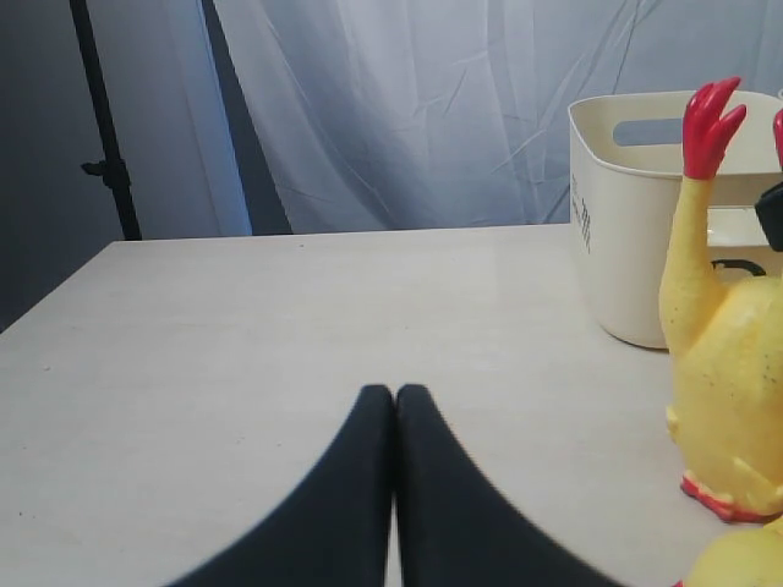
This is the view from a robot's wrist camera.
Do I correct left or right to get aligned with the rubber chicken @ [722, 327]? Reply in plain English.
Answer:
The rubber chicken @ [722, 327]? right.
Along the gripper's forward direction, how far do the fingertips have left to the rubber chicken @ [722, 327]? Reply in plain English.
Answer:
Roughly 6.3 inches.
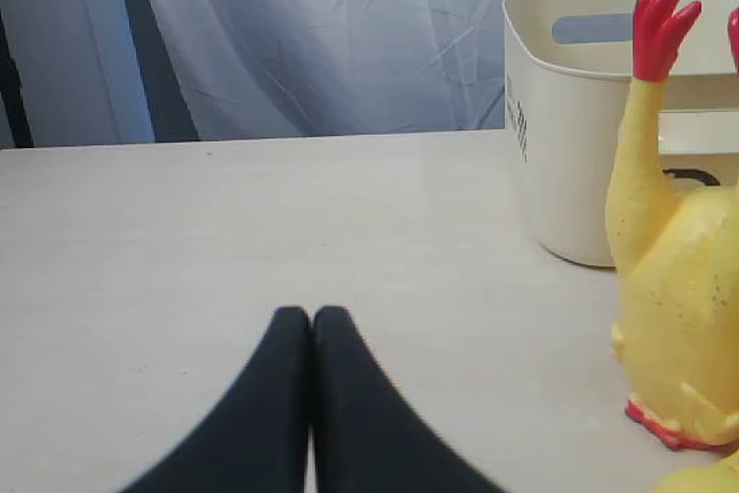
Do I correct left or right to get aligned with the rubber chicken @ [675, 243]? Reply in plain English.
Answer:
The rubber chicken @ [675, 243]? right.
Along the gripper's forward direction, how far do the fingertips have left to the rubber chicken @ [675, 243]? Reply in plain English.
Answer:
Roughly 6.3 inches.
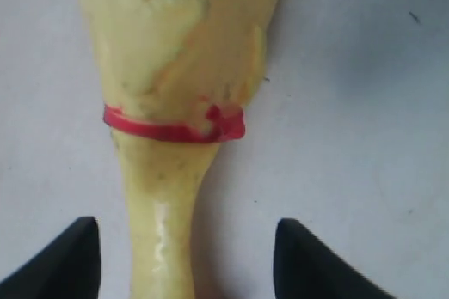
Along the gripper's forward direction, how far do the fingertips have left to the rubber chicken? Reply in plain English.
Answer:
Roughly 0.8 inches.
